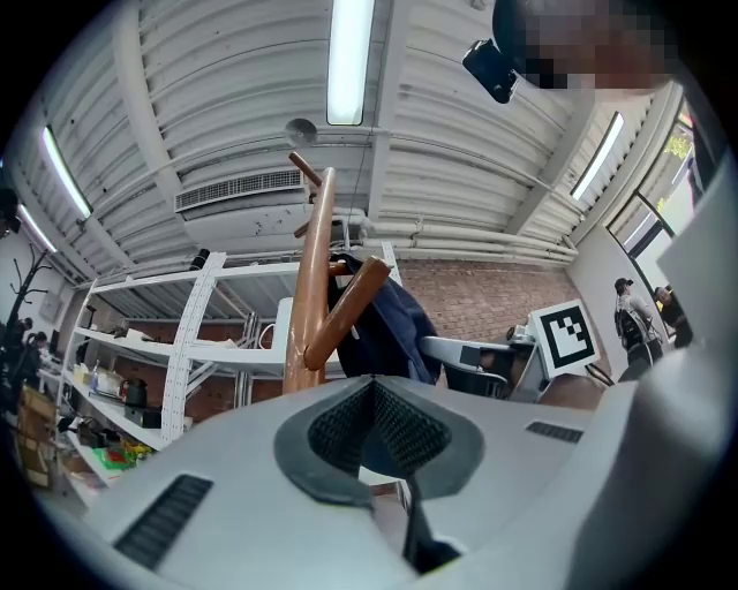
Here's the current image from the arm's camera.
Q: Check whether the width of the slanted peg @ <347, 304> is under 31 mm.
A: yes
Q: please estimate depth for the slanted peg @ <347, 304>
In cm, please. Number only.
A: 10.8
